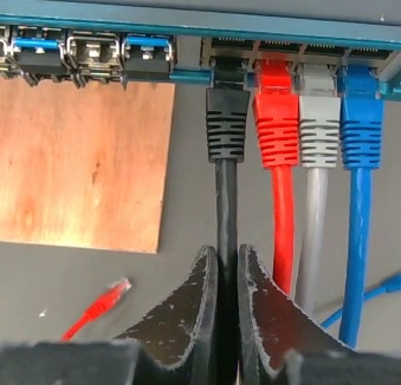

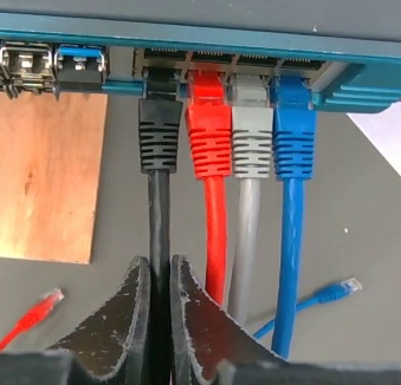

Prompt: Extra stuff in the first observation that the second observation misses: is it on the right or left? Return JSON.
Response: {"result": "left"}

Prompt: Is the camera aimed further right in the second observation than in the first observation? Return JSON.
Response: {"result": "yes"}

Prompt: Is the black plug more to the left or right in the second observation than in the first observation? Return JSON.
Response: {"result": "left"}

